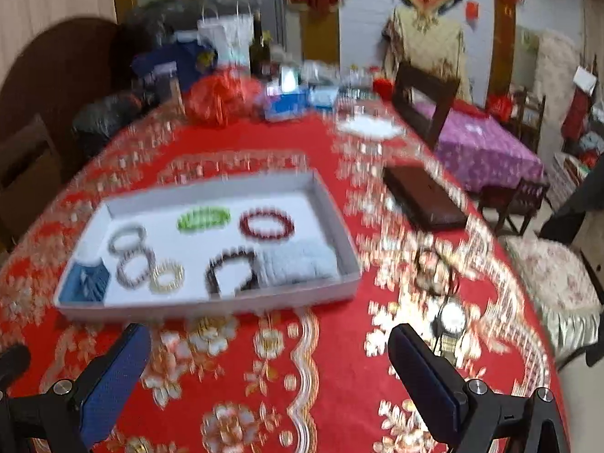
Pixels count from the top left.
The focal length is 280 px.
Q1. What is the maximum extent of the grey cloth at (300, 266)? Reply in plain English.
A1. 82 mm.

Q2. Along the viewing direction, how far away is the white shallow tray at (332, 214)? Reply in plain English.
A2. 343 mm.

Q3. the depth at the blue clip at (85, 282)? Reply in plain English.
A3. It's 291 mm away.

Q4. The blue clip at (85, 282) is how far from the watch at (453, 321)? Reply in plain English.
A4. Best guess: 410 mm.

Q5. Compute the norm of the vector from the dark long box at (423, 195) to the white shallow tray at (332, 214). Reply in plain English.
A5. Looks like 163 mm.

